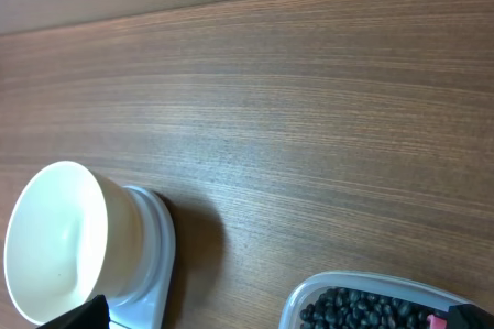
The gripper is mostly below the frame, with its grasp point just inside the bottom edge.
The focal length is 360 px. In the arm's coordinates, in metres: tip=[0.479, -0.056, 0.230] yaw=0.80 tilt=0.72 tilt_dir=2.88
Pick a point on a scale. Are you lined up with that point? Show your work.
Scale: pixel (138, 306)
Where the gripper would land if lowered vertically: (379, 281)
Error right in the picture ≈ -0.276 m
Error up in the picture ≈ -0.040 m
Picture right, in the arm's axes = (cos(yaw), sin(yaw)) = (cos(0.80), sin(0.80)) = (0.697, 0.717)
Picture up, in the arm's axes = (-sin(yaw), cos(yaw)) = (-0.717, 0.697)
Move = error right × picture right + error up × picture up = -0.276 × (0.697, 0.717) + (-0.040) × (-0.717, 0.697) = (-0.164, -0.226) m
Target = tip + move = (0.479, -0.056) + (-0.164, -0.226) = (0.315, -0.282) m
Distance to move = √((-0.164)² + (-0.226)²) = 0.279 m
Lined up (within 0.02 m)? 0.279 ≥ 0.02, so no
